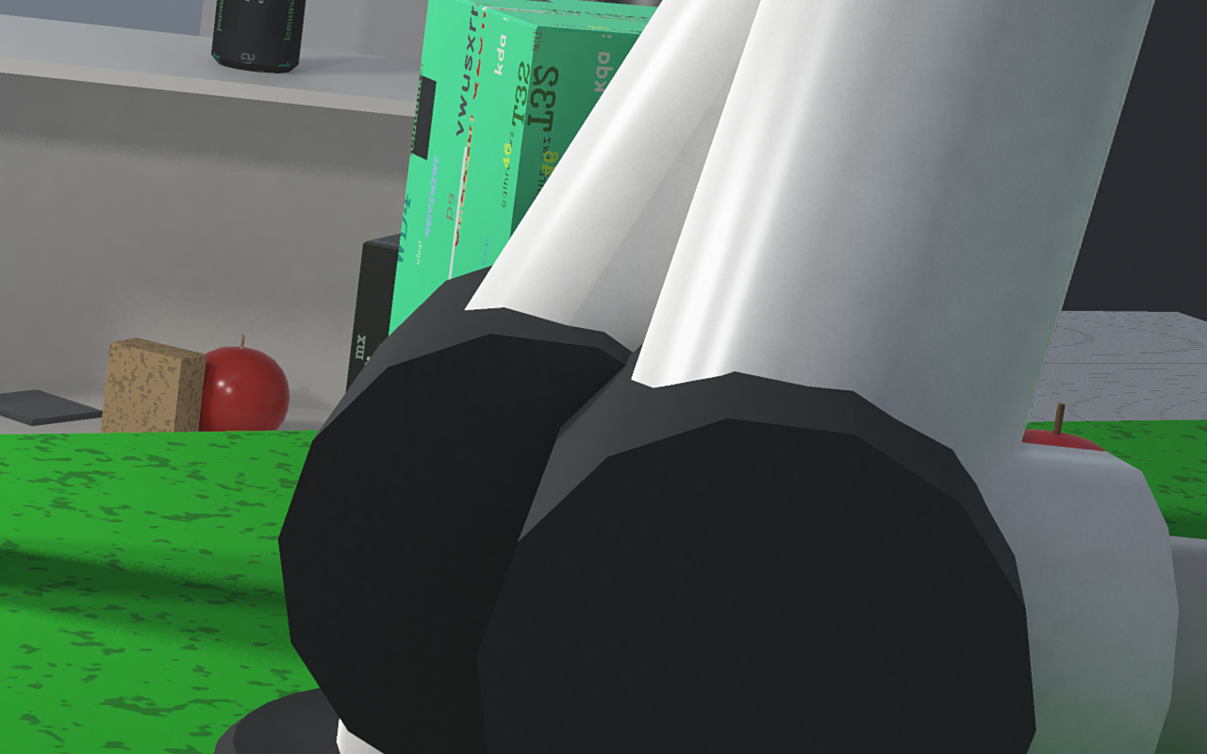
1. Where along the depth axis is point (390,713), counting from the camera?
~736 mm.
2. Where along the depth axis is point (718,196), counting from the camera?
~685 mm.
3. Where along the depth axis is point (1172,693), counting from the camera?
~681 mm.
